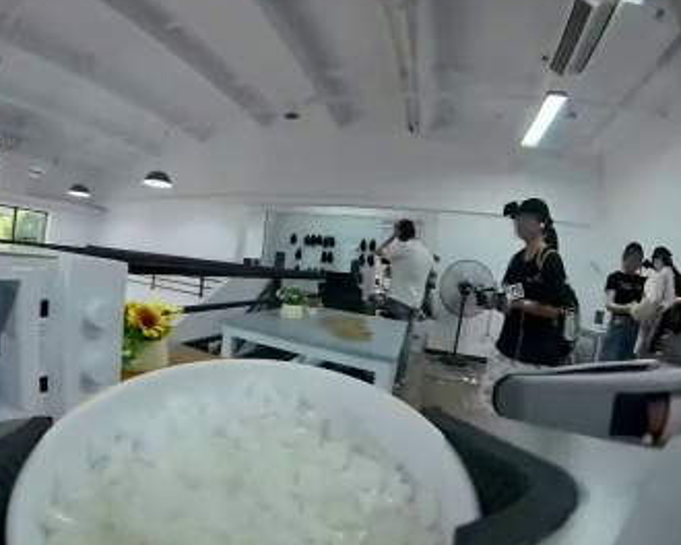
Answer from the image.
far object the point at (452, 98) vs the point at (238, 1): the point at (452, 98)
far object the point at (178, 5) vs the point at (168, 164): the point at (168, 164)
far object the point at (98, 19) vs the point at (360, 75): the point at (360, 75)
the point at (426, 215) camera range: 4.62 meters
